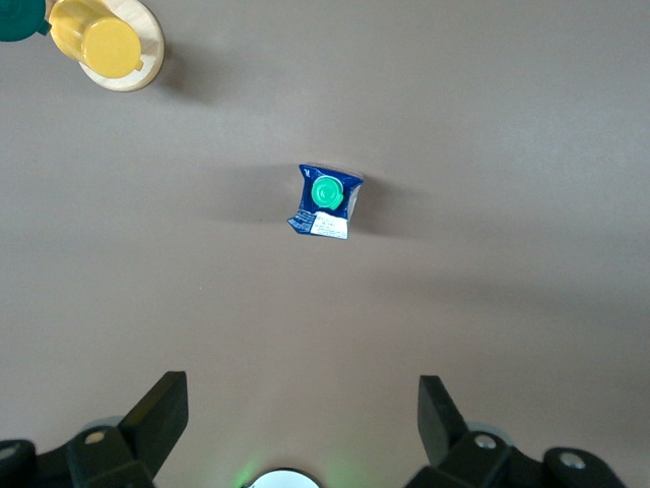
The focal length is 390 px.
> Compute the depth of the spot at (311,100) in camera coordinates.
The z-distance from the camera to the spot at (311,100) is 578 mm.
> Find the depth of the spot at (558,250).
Judging by eye, the spot at (558,250) is 601 mm from the camera.
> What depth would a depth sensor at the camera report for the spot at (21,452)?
The distance between the lens and the spot at (21,452) is 97 mm.
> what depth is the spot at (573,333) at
Measured from the camera, the spot at (573,333) is 627 mm away.
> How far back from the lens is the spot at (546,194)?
Along the camera's viewing axis, the spot at (546,194) is 586 mm out.
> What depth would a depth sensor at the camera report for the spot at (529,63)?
The spot at (529,63) lies at roughly 551 mm from the camera.
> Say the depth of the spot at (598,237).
The depth of the spot at (598,237) is 594 mm.
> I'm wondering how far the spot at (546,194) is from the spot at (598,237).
Going straight from the spot at (598,237) to the spot at (546,194) covers 106 mm.
